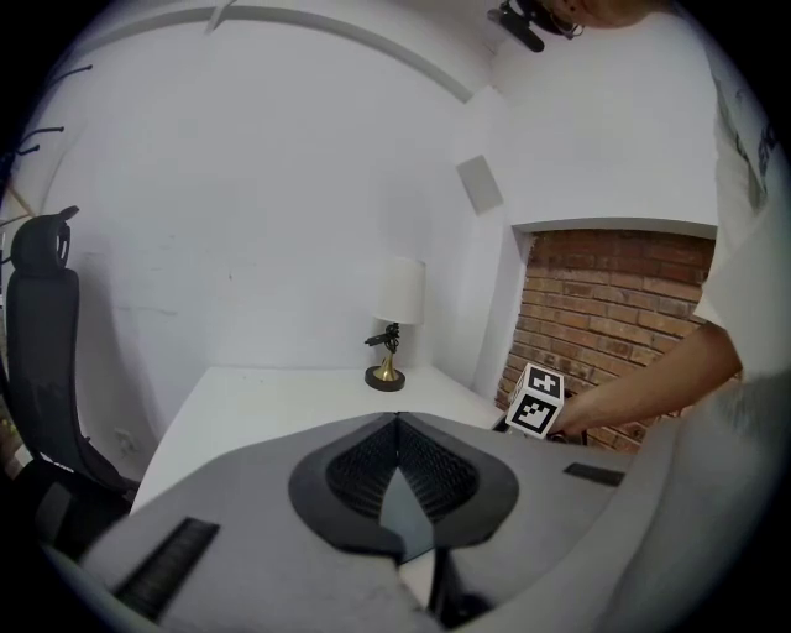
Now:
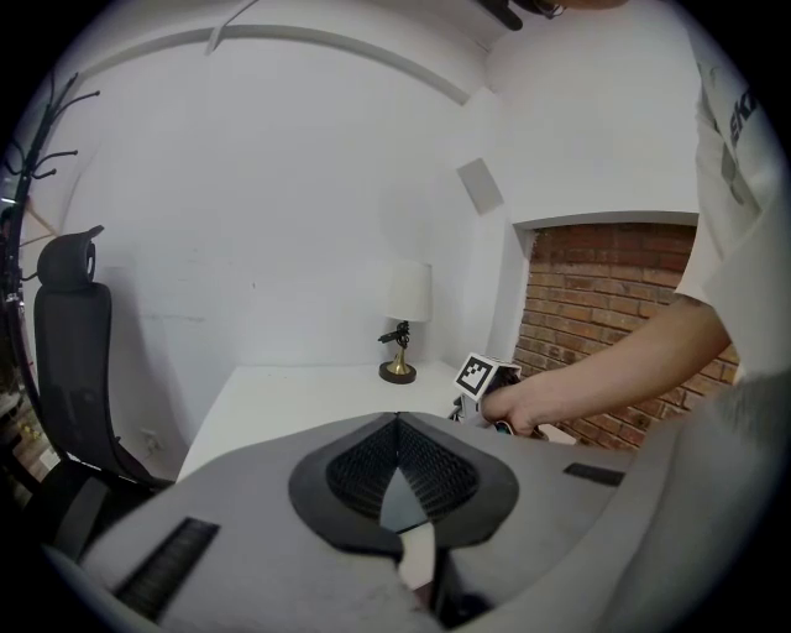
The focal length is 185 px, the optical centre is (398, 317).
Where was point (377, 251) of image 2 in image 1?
[368, 246]
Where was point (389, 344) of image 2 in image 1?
[377, 347]
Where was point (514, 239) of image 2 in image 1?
[512, 241]
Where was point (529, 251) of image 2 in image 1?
[526, 255]
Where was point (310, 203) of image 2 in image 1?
[298, 191]
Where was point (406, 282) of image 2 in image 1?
[397, 280]
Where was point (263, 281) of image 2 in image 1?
[242, 273]
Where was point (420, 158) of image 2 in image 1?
[419, 152]
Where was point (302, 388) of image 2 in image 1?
[279, 394]
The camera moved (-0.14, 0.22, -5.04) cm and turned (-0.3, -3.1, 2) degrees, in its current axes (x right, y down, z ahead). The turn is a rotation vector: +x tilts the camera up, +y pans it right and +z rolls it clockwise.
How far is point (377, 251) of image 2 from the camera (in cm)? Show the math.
Match in image 1: (368, 246)
Lens distortion: small
Corrected for the turn = (368, 246) rotated by (0.3, 3.1, -2) degrees = (376, 246)
Shift in y = 246 - 251 = -5 px, too small to triangulate
Depth ≈ 64.1 cm
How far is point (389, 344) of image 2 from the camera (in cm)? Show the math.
Match in image 1: (377, 347)
Lens distortion: small
Corrected for the turn = (377, 347) rotated by (0.3, 3.1, -2) degrees = (388, 346)
Shift in y = 346 - 344 = 2 px, too small to triangulate
Depth ≈ 72.9 cm
